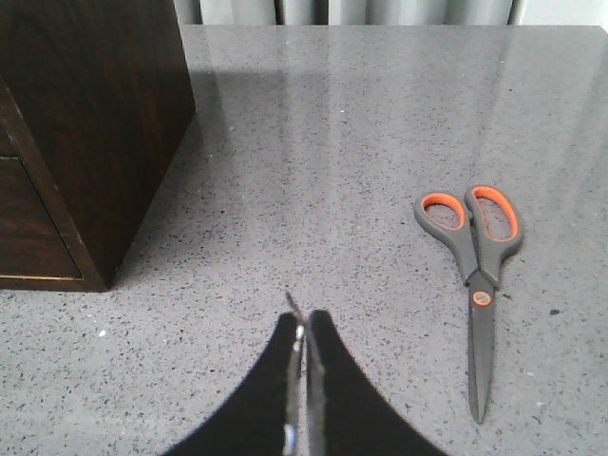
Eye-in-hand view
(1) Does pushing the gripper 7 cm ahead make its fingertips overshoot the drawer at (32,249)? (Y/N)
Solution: N.
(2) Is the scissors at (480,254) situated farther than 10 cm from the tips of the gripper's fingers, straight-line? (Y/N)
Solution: Y.
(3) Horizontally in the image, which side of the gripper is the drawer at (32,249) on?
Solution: Left.
